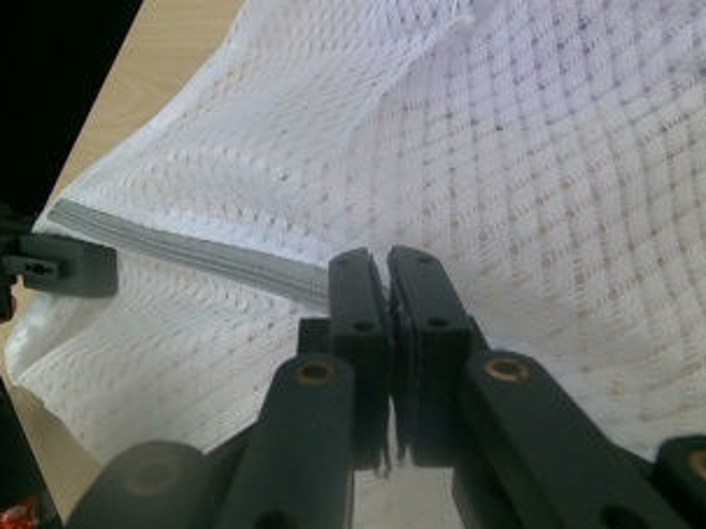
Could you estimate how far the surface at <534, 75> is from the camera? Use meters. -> Roughly 0.135 m from the viewpoint.
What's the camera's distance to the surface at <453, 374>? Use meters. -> Roughly 0.075 m from the viewpoint.
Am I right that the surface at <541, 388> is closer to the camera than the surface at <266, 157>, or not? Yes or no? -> Yes
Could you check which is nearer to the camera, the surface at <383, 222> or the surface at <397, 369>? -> the surface at <397, 369>
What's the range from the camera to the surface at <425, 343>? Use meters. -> That's 0.074 m.
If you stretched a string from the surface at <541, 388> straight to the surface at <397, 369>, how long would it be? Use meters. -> Roughly 0.025 m in a straight line.
